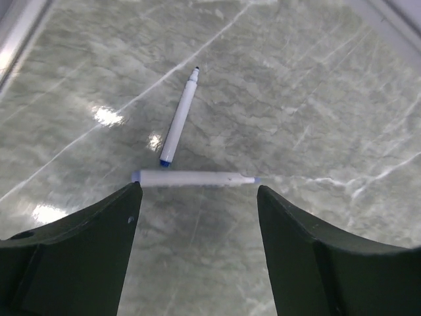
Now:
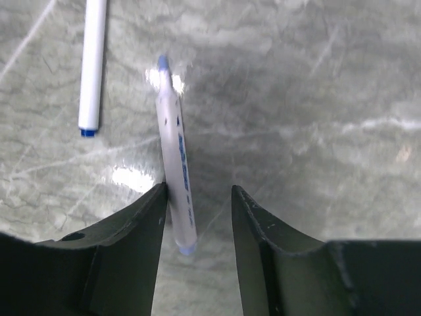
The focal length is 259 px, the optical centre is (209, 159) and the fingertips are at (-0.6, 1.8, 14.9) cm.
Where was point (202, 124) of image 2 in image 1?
[233, 168]
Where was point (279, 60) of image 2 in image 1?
[279, 138]
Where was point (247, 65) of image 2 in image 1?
[263, 138]
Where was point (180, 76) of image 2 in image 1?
[226, 137]
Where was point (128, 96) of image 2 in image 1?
[193, 144]
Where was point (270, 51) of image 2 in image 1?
[275, 132]
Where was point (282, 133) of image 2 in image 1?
[276, 179]
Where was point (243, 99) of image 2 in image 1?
[258, 156]
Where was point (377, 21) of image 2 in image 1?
[325, 127]
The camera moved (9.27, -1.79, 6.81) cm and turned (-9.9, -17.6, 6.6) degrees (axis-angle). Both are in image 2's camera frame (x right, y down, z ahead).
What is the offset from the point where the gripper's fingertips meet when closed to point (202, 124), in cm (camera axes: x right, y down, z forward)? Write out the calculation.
In image 1: (233, 168)
Lens distortion: small
Without the rotation = (233, 168) rotated by (9.9, 17.6, -6.6) degrees = (317, 114)
Shift in x = 317 - 202 = 115 px
Pixels from centre = 317 - 209 = 108 px
Depth = (focal length * move right - pixels from centre * move ahead) / shift = (259 * 9.27 - 108 * 6.81) / 115 = (2400.93 - 735.48) / 115 = 1665.45 / 115 = 14.5 cm
Right of the camera = (x - centre x) * depth / focal length = (202 - 209) * 14.5 / 259 = -0.4 cm
Down from the camera = (y - centre y) * depth / focal length = (124 - 159) * 14.5 / 259 = -2.0 cm
From the fingertips = (right, down, depth) - fingertips = (-0.4, -2.0, 14.5) - (-0.6, 1.8, 14.9) = (0.2, -3.8, -0.4) cm
Is that point where the fingertips would close? no
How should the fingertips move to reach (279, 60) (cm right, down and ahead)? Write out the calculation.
In image 1: (279, 138)
Lens distortion: small
Without the rotation = (279, 138) rotated by (9.9, 17.6, -6.6) degrees = (373, 70)
Shift in x = 373 - 279 = 94 px
Pixels from centre = 373 - 209 = 164 px
Depth = (focal length * move right - pixels from centre * move ahead) / shift = (259 * 9.27 - 164 * 6.81) / 94 = (2400.93 - 1116.84) / 94 = 1284.09 / 94 = 13.7 cm
Right of the camera = (x - centre x) * depth / focal length = (279 - 209) * 13.7 / 259 = 3.7 cm
Down from the camera = (y - centre y) * depth / focal length = (60 - 159) * 13.7 / 259 = -5.2 cm
From the fingertips = (right, down, depth) - fingertips = (3.7, -5.2, 13.7) - (-0.6, 1.8, 14.9) = (4.3, -7.0, -1.2) cm
Is that point where the fingertips would close? no
